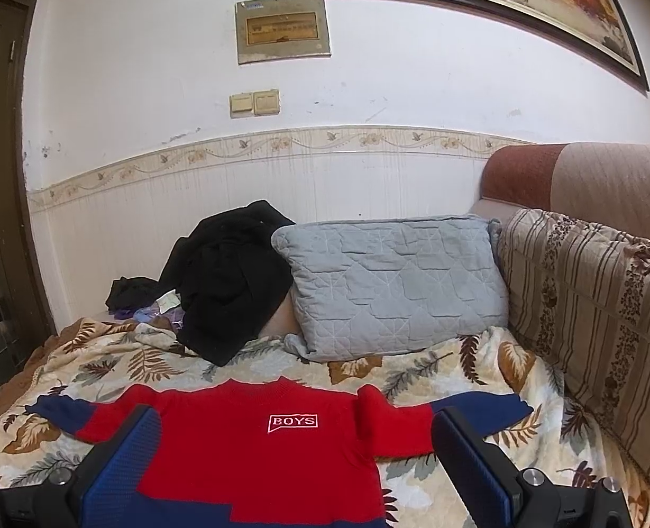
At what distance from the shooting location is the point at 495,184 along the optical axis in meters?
1.00

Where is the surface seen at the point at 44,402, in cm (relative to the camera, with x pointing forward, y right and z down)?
(48.5, -64.2, 29.4)

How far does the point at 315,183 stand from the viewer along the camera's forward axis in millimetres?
1107

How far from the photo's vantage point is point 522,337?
0.74 metres

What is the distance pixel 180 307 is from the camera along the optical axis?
3.008 ft

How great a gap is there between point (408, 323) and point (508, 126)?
3.134 ft

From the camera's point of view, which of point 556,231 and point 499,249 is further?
point 499,249

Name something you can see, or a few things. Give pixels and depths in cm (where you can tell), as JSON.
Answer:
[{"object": "leaf-print blanket", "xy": [447, 377], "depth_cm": 63.2}, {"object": "striped back cushion", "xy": [606, 335]}, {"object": "grey quilted pillow", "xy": [394, 287], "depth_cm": 77.1}]

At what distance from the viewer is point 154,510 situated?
30.4 centimetres

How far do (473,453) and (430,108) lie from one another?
121.5 cm

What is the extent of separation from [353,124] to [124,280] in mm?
1039

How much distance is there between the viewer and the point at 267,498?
35.3 centimetres

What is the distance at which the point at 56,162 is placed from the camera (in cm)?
101.3

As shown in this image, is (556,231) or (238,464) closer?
(238,464)

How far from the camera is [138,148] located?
1040mm

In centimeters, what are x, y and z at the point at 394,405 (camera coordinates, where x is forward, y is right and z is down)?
(56.1, 13.6, 26.1)

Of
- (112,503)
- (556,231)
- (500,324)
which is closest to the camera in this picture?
(112,503)

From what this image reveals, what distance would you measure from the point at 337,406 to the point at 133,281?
3.150ft
